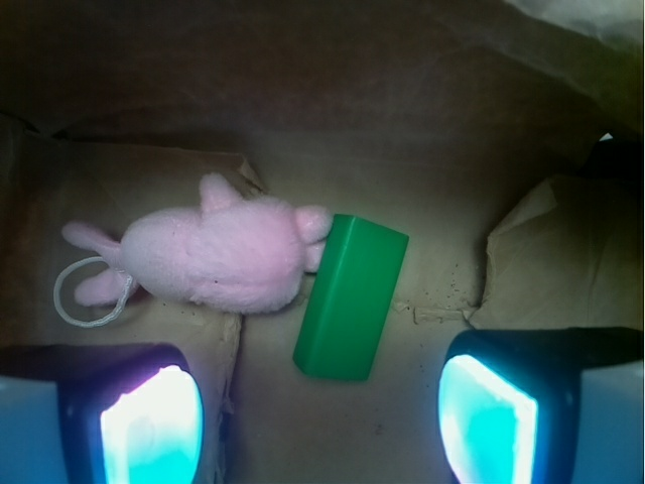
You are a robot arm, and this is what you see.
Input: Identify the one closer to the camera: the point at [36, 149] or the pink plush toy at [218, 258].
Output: pink plush toy at [218, 258]
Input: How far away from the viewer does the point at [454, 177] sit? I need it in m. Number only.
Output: 0.146
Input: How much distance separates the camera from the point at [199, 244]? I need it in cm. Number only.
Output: 11.0
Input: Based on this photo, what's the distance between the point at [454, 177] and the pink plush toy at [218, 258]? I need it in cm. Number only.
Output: 10.7
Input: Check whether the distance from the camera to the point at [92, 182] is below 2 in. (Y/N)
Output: N
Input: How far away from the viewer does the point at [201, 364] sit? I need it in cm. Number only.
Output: 14.0
